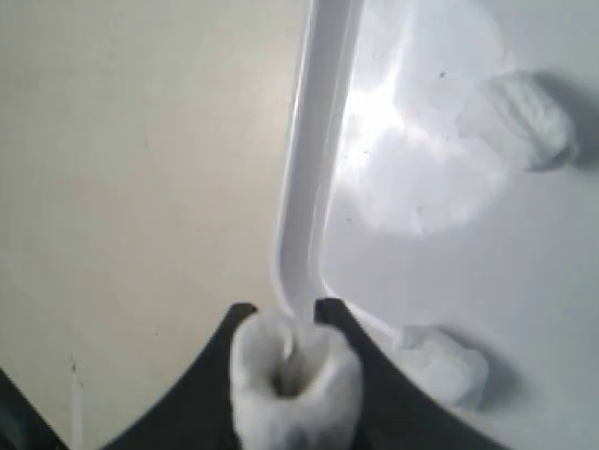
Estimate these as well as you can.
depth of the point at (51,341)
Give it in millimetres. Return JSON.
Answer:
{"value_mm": 425}
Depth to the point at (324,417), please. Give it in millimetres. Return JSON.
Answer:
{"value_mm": 68}
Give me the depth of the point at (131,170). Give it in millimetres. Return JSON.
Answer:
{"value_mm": 312}
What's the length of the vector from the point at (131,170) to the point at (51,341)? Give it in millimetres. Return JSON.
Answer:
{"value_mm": 193}
